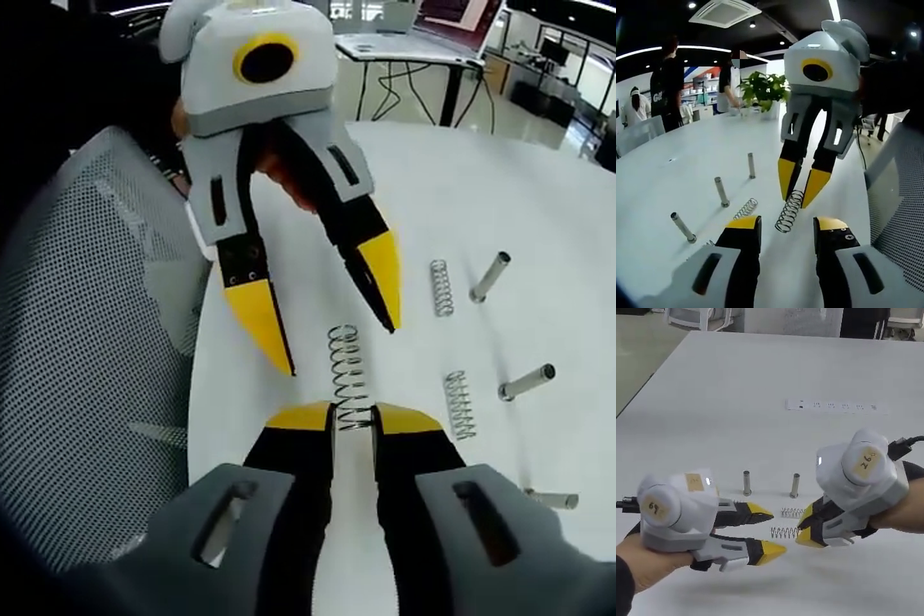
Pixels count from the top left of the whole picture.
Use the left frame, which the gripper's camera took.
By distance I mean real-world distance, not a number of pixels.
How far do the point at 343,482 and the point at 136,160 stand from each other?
1.024ft

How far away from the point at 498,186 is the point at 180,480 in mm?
549

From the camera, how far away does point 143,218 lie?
20.7 centimetres

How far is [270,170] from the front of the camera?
0.526ft

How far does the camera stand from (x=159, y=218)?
226mm

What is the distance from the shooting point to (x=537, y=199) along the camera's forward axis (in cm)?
29.9

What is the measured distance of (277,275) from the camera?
9.99 inches

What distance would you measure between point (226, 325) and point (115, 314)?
0.10m

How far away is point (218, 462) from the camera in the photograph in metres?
0.17

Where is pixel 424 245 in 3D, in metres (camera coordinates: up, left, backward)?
(0.065, -0.121, -0.262)

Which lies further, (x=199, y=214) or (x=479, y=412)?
(x=479, y=412)

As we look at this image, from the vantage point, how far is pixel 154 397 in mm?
197

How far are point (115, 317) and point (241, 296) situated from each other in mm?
140

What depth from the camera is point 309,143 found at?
0.12 m

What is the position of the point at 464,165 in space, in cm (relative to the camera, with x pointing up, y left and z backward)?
(23.2, -25.0, -34.5)

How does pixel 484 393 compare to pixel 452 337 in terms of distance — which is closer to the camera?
pixel 484 393

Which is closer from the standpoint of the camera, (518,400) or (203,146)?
(203,146)

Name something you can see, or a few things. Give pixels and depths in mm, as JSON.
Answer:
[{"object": "steel spring", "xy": [346, 369], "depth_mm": 201}]
